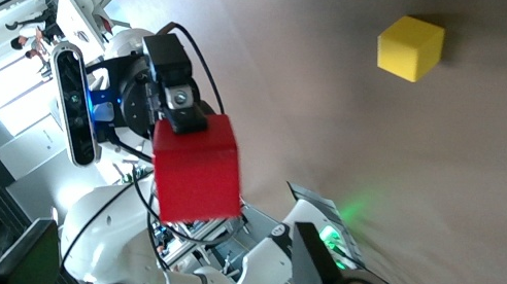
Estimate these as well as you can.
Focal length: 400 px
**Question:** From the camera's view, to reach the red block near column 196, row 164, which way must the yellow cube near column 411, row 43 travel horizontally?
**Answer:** left

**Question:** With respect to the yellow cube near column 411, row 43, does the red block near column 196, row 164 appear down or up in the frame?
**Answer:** down

